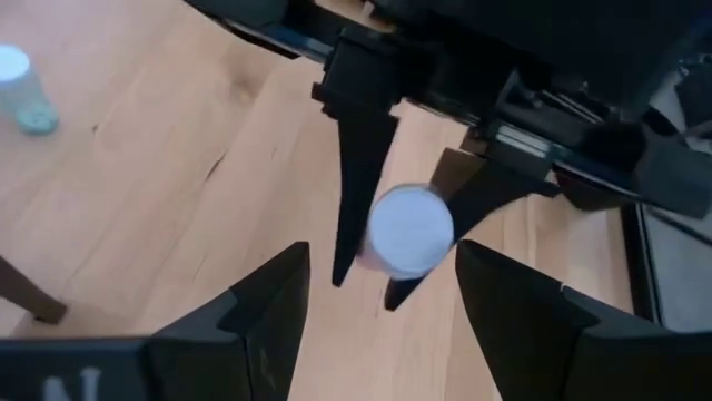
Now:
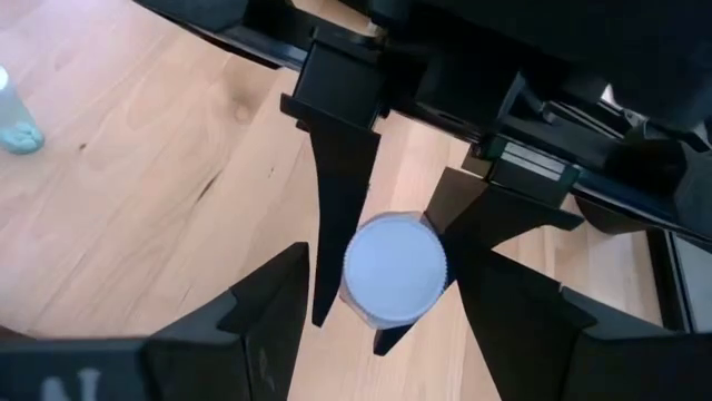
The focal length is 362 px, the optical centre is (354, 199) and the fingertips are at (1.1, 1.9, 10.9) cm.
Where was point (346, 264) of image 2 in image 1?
[369, 228]
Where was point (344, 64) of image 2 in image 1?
[365, 57]
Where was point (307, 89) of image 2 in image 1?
[334, 79]
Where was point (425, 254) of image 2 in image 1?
[435, 218]
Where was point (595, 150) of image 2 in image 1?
[573, 132]
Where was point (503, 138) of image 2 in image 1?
[498, 122]
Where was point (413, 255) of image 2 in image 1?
[425, 218]
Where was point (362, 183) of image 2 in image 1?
[377, 162]
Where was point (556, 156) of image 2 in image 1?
[542, 137]
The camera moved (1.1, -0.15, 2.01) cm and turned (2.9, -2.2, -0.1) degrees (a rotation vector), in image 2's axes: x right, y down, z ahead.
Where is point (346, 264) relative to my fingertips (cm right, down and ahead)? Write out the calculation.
Same point in image 1: (369, 228)
Lens distortion: small
Corrected for the turn = (369, 228) rotated by (-2.9, 2.2, 0.1) degrees = (383, 247)
Parallax in x = 383 - 346 = 37 px
Pixels from centre = 383 - 354 = 29 px
Depth = (focal length × move right - pixels from centre × move ahead) / parallax = (362 × 1.1 - 29 × 2.01) / 37 = (398.2 - 58.29) / 37 = 339.91 / 37 = 9.2 cm
Right of the camera = (x - centre x) × depth / focal length = (346 - 354) × 9.2 / 362 = -0.2 cm
Down from the camera = (y - centre y) × depth / focal length = (264 - 199) × 9.2 / 362 = 1.7 cm
Offset = (right, down, depth) - fingertips = (-0.2, 1.7, 9.2) - (1.1, 1.9, 10.9) = (-1.3, -0.2, -1.7) cm
Would closing now pinch that exact spot? yes
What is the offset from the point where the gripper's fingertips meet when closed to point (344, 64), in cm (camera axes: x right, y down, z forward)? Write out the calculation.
Same point in image 1: (365, 57)
Lens distortion: small
Corrected for the turn = (365, 57) rotated by (-2.9, 2.2, 0.1) degrees = (379, 78)
Parallax in x = 379 - 344 = 35 px
Pixels from centre = 379 - 354 = 25 px
Depth = (focal length × move right - pixels from centre × move ahead) / parallax = (362 × 1.1 - 25 × 2.01) / 35 = (398.2 - 50.25) / 35 = 347.95 / 35 = 9.9 cm
Right of the camera = (x - centre x) × depth / focal length = (344 - 354) × 9.9 / 362 = -0.3 cm
Down from the camera = (y - centre y) × depth / focal length = (64 - 199) × 9.9 / 362 = -3.7 cm
Offset = (right, down, depth) - fingertips = (-0.3, -3.7, 9.9) - (1.1, 1.9, 10.9) = (-1.4, -5.6, -1.0) cm
Would closing now pinch that exact spot? no
